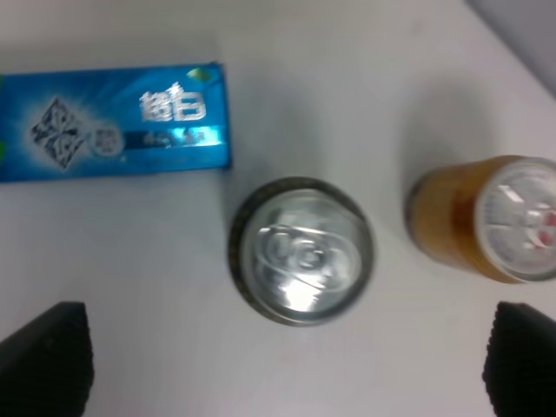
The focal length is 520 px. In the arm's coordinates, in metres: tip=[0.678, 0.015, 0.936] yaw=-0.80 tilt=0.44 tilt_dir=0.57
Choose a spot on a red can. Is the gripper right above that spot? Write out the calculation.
Red can: pixel (301, 252)
Where the gripper would land: (265, 294)
Error right in the image ≈ 0.015 m
Error up in the image ≈ 0.016 m
Image right, in the arm's axes = (cos(yaw), sin(yaw)) = (cos(-0.80), sin(-0.80)) = (0.697, -0.717)
Image up, in the arm's axes = (-sin(yaw), cos(yaw)) = (0.717, 0.697)
Move = error right * image right + error up * image up = 0.015 * (0.697, -0.717) + 0.016 * (0.717, 0.697) = (0.022, 0.000) m
Target = tip + move = (0.678, 0.015) + (0.022, 0.000) = (0.700, 0.015) m
Length of the move = sqrt(0.022^2 + 0.000^2) = 0.022 m
Lined up (within 0.02 m)? 0.022 >= 0.02, so no
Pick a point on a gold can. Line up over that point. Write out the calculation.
Gold can: pixel (486, 218)
Where the gripper would land: (265, 294)
Error right in the image ≈ 0.099 m
Error up in the image ≈ 0.030 m
Image right, in the arm's axes = (cos(yaw), sin(yaw)) = (cos(-0.80), sin(-0.80)) = (0.697, -0.717)
Image up, in the arm's axes = (-sin(yaw), cos(yaw)) = (0.717, 0.697)
Move = error right * image right + error up * image up = 0.099 * (0.697, -0.717) + 0.030 * (0.717, 0.697) = (0.091, -0.050) m
Target = tip + move = (0.678, 0.015) + (0.091, -0.050) = (0.769, -0.035) m
Length of the move = sqrt(0.091^2 + (-0.050)^2) = 0.104 m
Lined up before the move (within 0.02 m)? 0.104 >= 0.02, so no
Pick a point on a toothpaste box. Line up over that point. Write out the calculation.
Toothpaste box: pixel (114, 122)
Where the gripper would land: (265, 294)
Error right in the image ≈ -0.073 m
Error up in the image ≈ 0.082 m
Image right, in the arm's axes = (cos(yaw), sin(yaw)) = (cos(-0.80), sin(-0.80)) = (0.697, -0.717)
Image up, in the arm's axes = (-sin(yaw), cos(yaw)) = (0.717, 0.697)
Move = error right * image right + error up * image up = -0.073 * (0.697, -0.717) + 0.082 * (0.717, 0.697) = (0.008, 0.109) m
Target = tip + move = (0.678, 0.015) + (0.008, 0.109) = (0.686, 0.124) m
Length of the move = sqrt(0.008^2 + 0.109^2) = 0.109 m
Lined up before the move (within 0.02 m)? 0.109 >= 0.02, so no
